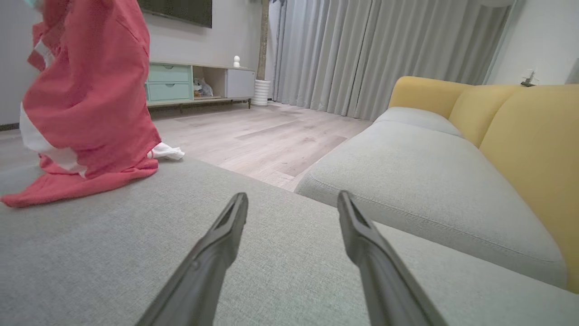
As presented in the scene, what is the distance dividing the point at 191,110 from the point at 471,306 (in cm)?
285.4

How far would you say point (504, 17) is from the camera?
2389 mm

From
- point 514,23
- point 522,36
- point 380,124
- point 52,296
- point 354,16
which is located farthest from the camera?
point 354,16

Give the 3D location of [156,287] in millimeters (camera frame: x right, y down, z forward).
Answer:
(-112, 89, 183)

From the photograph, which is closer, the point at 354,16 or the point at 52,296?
the point at 52,296

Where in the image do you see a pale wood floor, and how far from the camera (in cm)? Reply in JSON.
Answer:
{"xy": [263, 135], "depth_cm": 199.8}

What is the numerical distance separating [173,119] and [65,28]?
2084 mm

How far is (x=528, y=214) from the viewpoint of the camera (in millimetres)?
477

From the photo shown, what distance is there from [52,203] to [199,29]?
282.9cm

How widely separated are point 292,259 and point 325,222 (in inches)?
3.75

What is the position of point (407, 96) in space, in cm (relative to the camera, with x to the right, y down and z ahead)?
(128.4, -92.5, 239.9)

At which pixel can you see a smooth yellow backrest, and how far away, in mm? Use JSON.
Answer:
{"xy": [534, 149], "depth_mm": 685}

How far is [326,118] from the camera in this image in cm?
310.5

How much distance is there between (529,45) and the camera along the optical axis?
164.6 cm

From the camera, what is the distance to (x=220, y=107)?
287.8cm

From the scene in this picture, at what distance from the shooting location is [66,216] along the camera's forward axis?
0.249 meters

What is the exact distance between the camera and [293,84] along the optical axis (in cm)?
377.0

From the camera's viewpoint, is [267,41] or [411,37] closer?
[411,37]

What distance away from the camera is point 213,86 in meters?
2.623
